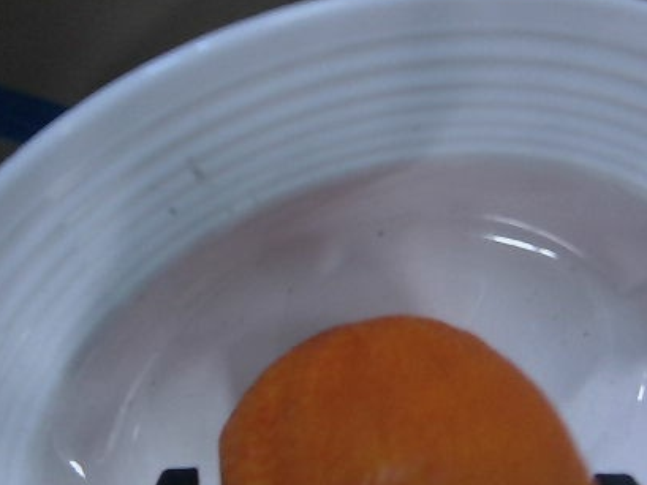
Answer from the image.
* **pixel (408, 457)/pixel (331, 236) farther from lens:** pixel (331, 236)
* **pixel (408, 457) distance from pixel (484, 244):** 0.064 m
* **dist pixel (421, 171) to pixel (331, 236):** 0.026 m
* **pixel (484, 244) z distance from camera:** 0.180 m
